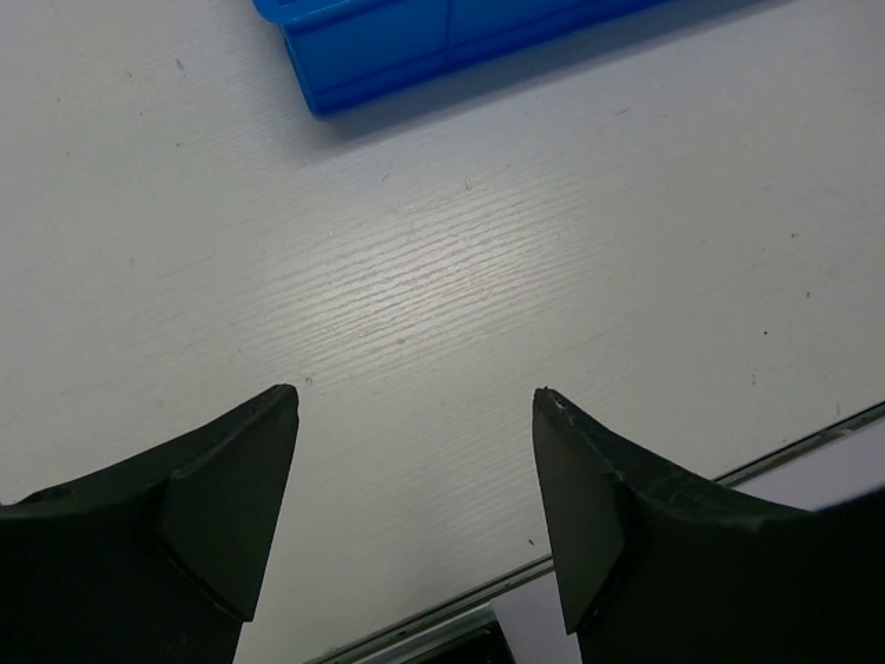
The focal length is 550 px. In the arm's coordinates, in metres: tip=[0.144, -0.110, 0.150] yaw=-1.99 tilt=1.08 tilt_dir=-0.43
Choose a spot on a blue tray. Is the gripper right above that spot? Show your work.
Blue tray: at (354, 49)
Where the gripper would land: (416, 419)
Offset right in the picture ≈ -0.033 m
Offset up in the picture ≈ 0.181 m
Picture right, in the arm's axes = (cos(yaw), sin(yaw)) = (cos(-1.99), sin(-1.99)) = (-0.407, -0.913)
Picture up, in the arm's axes = (-sin(yaw), cos(yaw)) = (0.913, -0.407)
Move = offset right * picture right + offset up * picture up = -0.033 * (-0.407, -0.913) + 0.181 * (0.913, -0.407) = (0.179, -0.044) m
Target = tip + move = (0.144, -0.110) + (0.179, -0.044) = (0.323, -0.154) m
Length of the move = sqrt(0.179^2 + (-0.044)^2) = 0.184 m
Lined up (within 0.02 m)? 0.184 >= 0.02, so no
